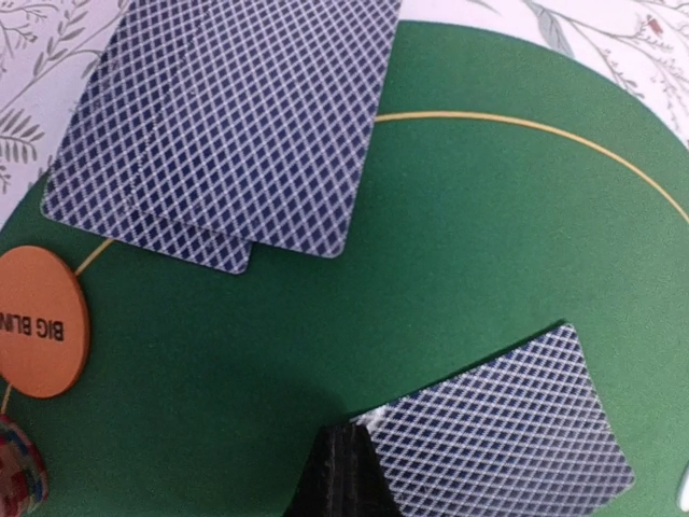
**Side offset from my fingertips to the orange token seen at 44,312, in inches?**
I need to move sideways to line up with the orange token seen at 44,312, and the move is 3.6 in left.

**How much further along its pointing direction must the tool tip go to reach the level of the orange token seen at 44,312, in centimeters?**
The along-axis distance from the fingertips to the orange token seen at 44,312 works out to 0.7 cm.

